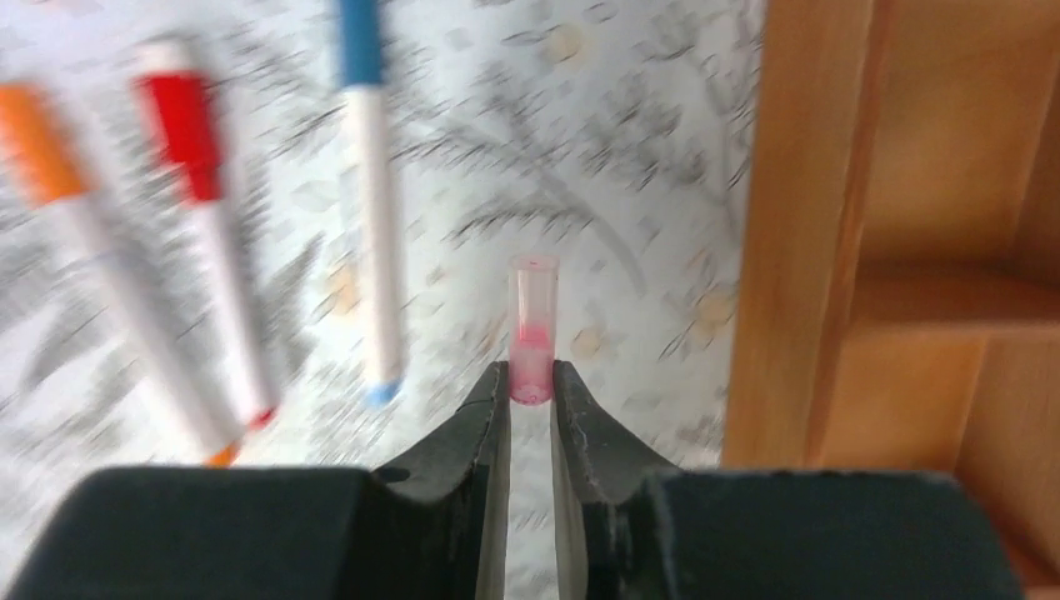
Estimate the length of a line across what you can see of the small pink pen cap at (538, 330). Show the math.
True size ≈ 1.0 cm
Endpoints: (512, 330), (554, 331)
Size in the image = √((554 − 512)² + (331 − 330)²) = 42 px
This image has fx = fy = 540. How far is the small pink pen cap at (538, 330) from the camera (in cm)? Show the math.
Distance from the camera = focal length × true size / size in the image = 540 × 1.0 / 42 = 12.9 cm
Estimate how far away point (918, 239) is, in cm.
16.8
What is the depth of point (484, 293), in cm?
17.0
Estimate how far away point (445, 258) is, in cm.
16.6
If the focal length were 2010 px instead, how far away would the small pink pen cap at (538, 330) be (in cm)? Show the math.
Distance from the camera = focal length × true size / size in the image = 2010 × 1.0 / 42 = 47.9 cm
